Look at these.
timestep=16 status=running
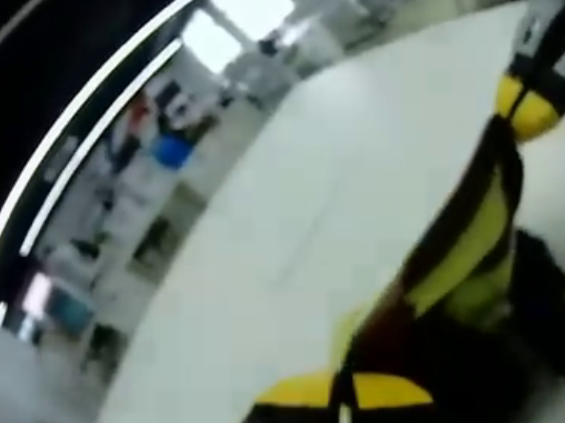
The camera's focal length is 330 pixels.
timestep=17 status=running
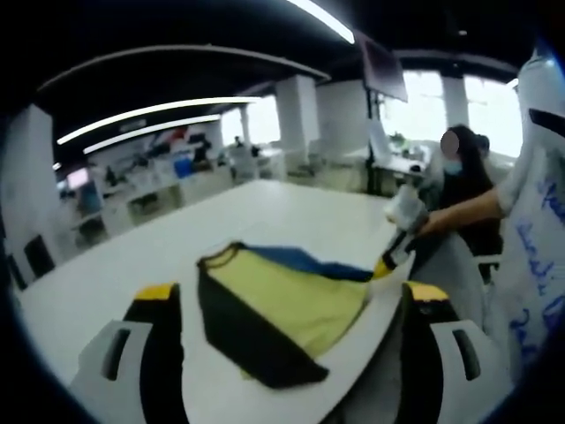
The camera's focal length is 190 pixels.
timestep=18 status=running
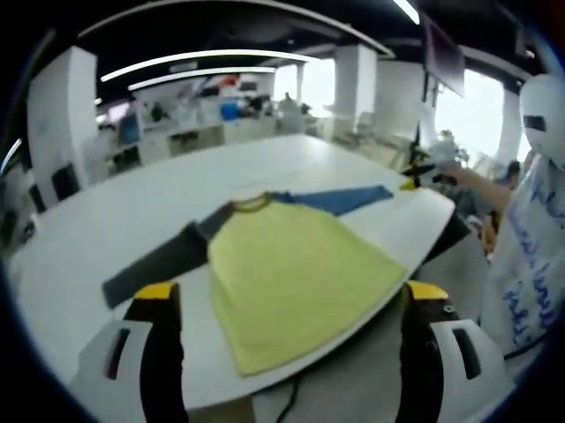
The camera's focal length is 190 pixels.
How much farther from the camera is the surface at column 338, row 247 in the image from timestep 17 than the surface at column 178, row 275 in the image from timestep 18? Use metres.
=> 0.2 m
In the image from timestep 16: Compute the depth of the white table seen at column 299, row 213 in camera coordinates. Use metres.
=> about 0.6 m
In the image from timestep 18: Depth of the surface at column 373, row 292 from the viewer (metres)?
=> about 0.3 m
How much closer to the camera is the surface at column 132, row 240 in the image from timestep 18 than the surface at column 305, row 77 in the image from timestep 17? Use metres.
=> 3.6 m
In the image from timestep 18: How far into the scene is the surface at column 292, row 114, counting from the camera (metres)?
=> about 2.4 m
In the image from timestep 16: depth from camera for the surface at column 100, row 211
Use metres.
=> about 5.8 m
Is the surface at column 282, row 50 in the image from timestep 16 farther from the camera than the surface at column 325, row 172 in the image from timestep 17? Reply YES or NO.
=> NO
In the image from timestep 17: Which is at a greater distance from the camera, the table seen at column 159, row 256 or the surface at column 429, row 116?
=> the surface at column 429, row 116
